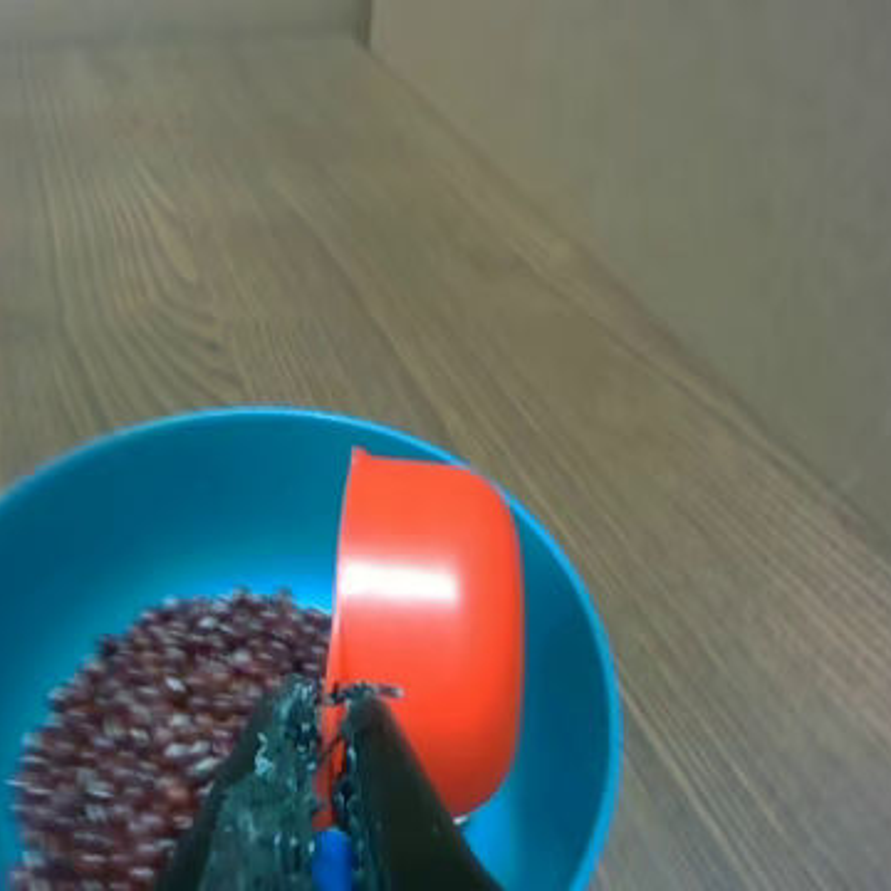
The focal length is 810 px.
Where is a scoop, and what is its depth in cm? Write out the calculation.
Pixel: (426, 627)
Endpoints: (332, 626), (522, 644)
Apparent size = sqrt((522 - 332)^2 + (644 - 626)^2) = 191 px
Real size ≈ 3.0 cm
Depth = focal length * real size / apparent size = 810 * 3.0 / 191 = 12.7 cm
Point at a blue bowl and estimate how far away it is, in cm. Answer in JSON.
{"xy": [189, 506], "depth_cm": 25.2}
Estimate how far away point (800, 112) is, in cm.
35.7
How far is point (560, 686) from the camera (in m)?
0.195
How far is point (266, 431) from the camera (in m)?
0.243
